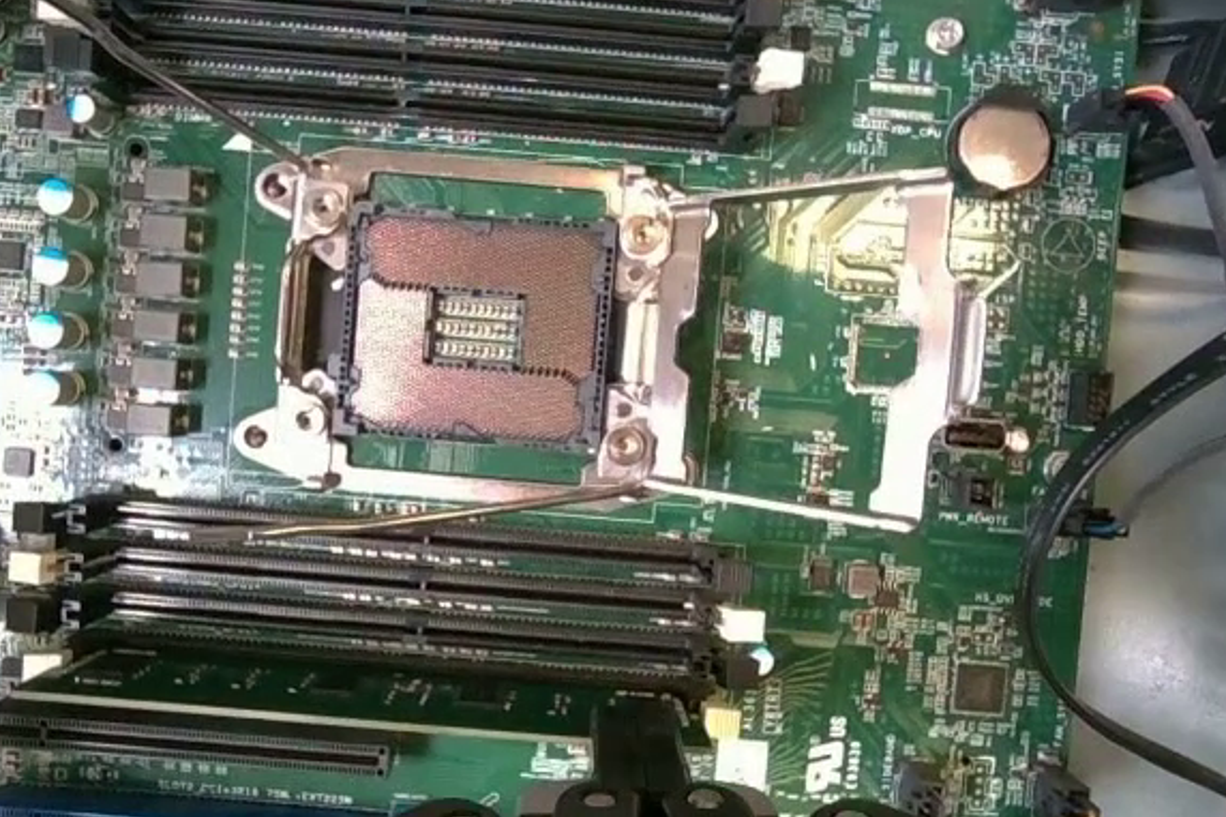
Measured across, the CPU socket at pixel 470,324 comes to 64 millimetres.
